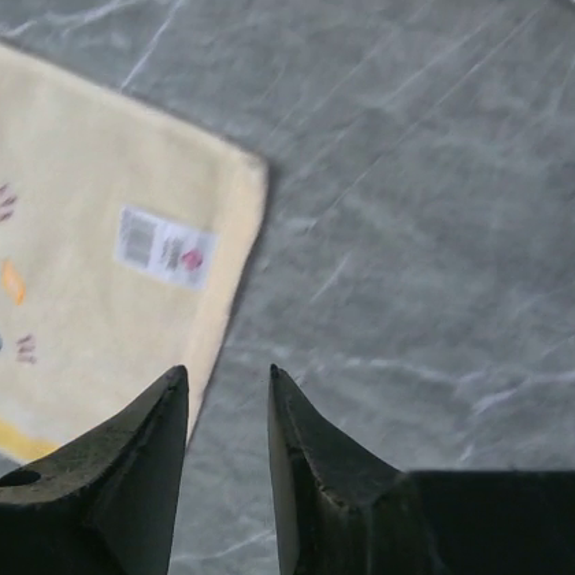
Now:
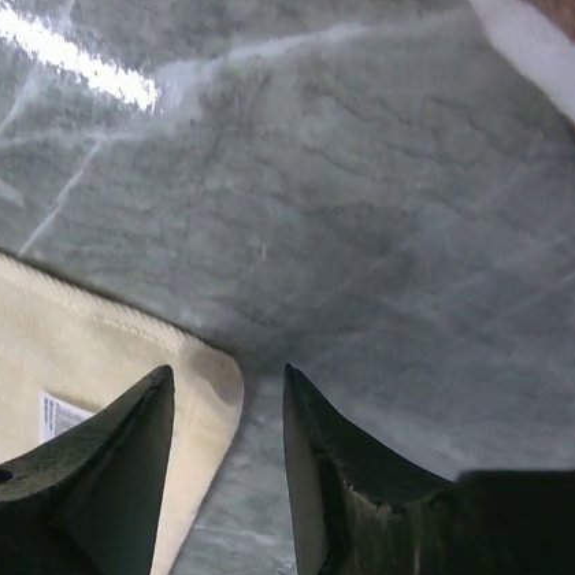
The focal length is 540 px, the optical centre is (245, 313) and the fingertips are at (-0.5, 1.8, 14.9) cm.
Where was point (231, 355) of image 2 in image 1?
[259, 158]
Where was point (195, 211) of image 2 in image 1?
[238, 42]
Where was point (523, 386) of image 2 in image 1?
[459, 162]
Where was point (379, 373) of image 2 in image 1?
[361, 162]
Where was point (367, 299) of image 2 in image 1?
[349, 99]
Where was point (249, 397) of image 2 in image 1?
[271, 197]
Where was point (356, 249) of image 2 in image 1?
[340, 60]
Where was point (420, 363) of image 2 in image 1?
[388, 150]
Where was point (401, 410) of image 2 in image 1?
[377, 198]
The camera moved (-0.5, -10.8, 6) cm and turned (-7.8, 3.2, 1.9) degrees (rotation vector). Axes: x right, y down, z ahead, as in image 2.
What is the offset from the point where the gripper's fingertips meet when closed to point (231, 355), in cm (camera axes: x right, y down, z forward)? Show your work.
In image 1: (259, 158)
Lens distortion: small
Corrected for the turn = (259, 158) rotated by (7.8, -3.2, -1.9) degrees = (222, 75)
Shift in y = 75 − 355 = -280 px
Pixels from centre = 75 − 313 = -238 px
Depth = (focal length × move down − pixels from centre × move ahead) ÷ shift = (540 × (-10.8) − (-238) × 6) ÷ (-280) = (-5832 − (-1428)) ÷ (-280) = -4404 ÷ (-280) = 15.7 cm
Right of the camera = (x − centre x) × depth ÷ focal length = (231 − 245) × 15.7 ÷ 540 = -0.4 cm
Down from the camera = (y − centre y) × depth ÷ focal length = (355 − 313) × 15.7 ÷ 540 = 1.2 cm
Offset = (right, down, depth) − fingertips = (-0.4, 1.2, 15.7) − (-0.5, 1.8, 14.9) = (0.1, -0.6, 0.8) cm
Between the fingers? maybe
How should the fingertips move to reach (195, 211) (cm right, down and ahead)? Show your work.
In image 1: (238, 42)
Lens distortion: small
Corrected for the turn = (238, 42) rotated by (7.8, -3.2, -1.9) degrees = (195, -57)
Shift in y = -57 − 211 = -268 px
Pixels from centre = -57 − 313 = -370 px
Depth = (focal length × move down − pixels from centre × move ahead) ÷ shift = (540 × (-10.8) − (-370) × 6) ÷ (-268) = (-5832 − (-2220)) ÷ (-268) = -3612 ÷ (-268) = 13.5 cm
Right of the camera = (x − centre x) × depth ÷ focal length = (195 − 245) × 13.5 ÷ 540 = -1.2 cm
Down from the camera = (y − centre y) × depth ÷ focal length = (211 − 313) × 13.5 ÷ 540 = -2.5 cm
Offset = (right, down, depth) − fingertips = (-1.2, -2.5, 13.5) − (-0.5, 1.8, 14.9) = (-0.7, -4.3, -1.4) cm
Between the fingers? no
